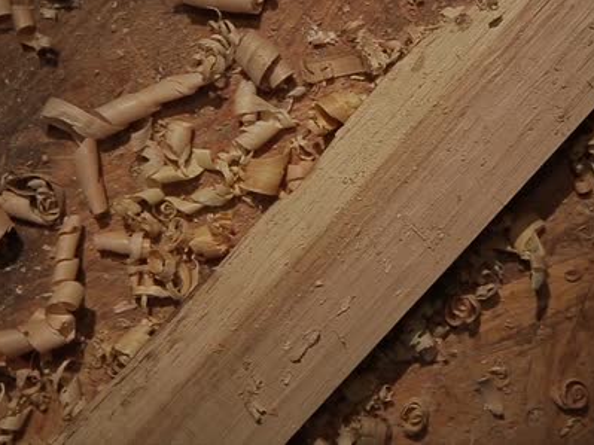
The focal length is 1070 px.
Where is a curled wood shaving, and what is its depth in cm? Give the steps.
Location: (119, 107)
Edges: (48, 122), (207, 81)
Span in the image = √((207 − 48)² + (122 − 81)²) = 164 px
True span ≈ 7.1 cm
Distance from the camera = focal length × true span ÷ span in the image = 1070 × 7.1 ÷ 164 = 46.3 cm
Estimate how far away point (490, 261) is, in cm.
45.9
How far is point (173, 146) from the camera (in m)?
0.458
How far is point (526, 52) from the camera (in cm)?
43.1
